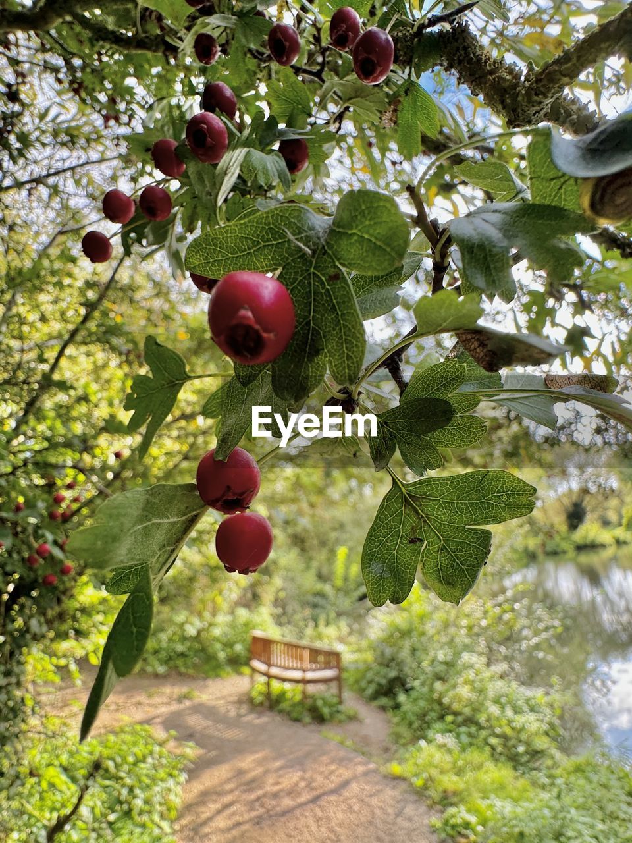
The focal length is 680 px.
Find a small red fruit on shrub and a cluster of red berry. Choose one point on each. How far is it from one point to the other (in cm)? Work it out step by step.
Small red fruit on shrub: pixel (251, 317), depth ≈ 7.7 cm
Cluster of red berry: pixel (234, 503), depth ≈ 10.8 cm
Difference across the image ≈ 2.5 cm
Depth difference = 10.8 - 7.7 = 3.1 cm
Straight-line distance = sqrt(difference across the image^2 + depth difference^2) = sqrt(2.5^2 + 3.1^2) = 4.0 cm
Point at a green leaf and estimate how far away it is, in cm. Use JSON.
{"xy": [311, 278], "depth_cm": 8.2}
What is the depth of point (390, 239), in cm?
7.7
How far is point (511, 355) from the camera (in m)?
0.077
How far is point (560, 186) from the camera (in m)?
0.086
